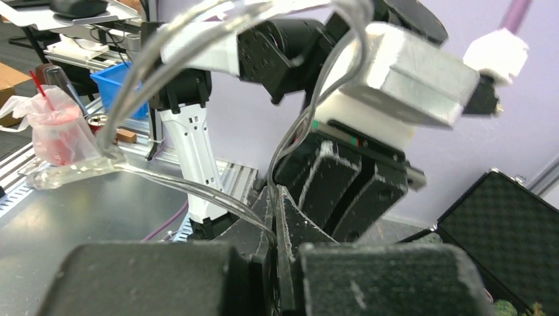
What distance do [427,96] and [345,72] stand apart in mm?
34

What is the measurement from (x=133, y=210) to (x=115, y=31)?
0.41 m

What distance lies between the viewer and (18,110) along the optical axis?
0.63 meters

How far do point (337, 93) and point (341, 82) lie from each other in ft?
0.07

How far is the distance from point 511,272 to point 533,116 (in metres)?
0.36

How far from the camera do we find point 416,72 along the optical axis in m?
0.10

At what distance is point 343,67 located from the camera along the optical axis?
0.13 metres

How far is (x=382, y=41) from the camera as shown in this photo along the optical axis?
11.1 cm

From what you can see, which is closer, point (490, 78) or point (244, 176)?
point (490, 78)

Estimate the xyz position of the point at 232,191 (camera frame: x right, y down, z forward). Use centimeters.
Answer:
(-12.2, 8.6, 76.0)

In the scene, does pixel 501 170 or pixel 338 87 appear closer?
pixel 338 87

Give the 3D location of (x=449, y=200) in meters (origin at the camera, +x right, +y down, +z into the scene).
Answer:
(0.493, 0.119, 0.811)

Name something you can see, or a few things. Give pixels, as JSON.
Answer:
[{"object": "clear wire", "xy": [198, 192]}]

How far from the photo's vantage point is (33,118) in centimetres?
60.7

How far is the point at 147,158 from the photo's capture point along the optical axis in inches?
30.75

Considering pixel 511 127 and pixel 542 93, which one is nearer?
pixel 542 93

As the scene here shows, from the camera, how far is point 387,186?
145 mm

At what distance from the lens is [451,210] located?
0.74 m
